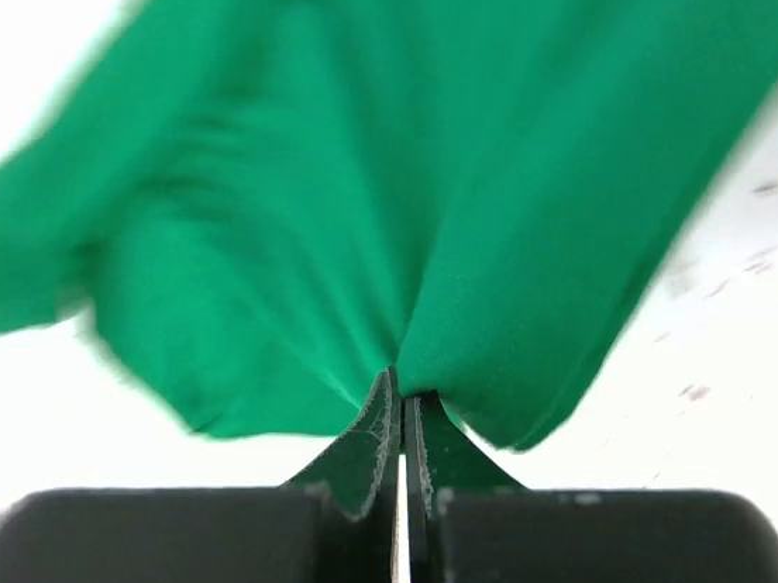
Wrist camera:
In the left-right direction, how far is the green cloth at column 319, row 178 from the fingers?
A: right by 4 centimetres
B: left by 4 centimetres

B: left by 4 centimetres

Could you estimate how far the green cloth at column 319, row 178 is from the camera?
A: 26 centimetres
B: 112 centimetres
C: 54 centimetres

A: 26 centimetres

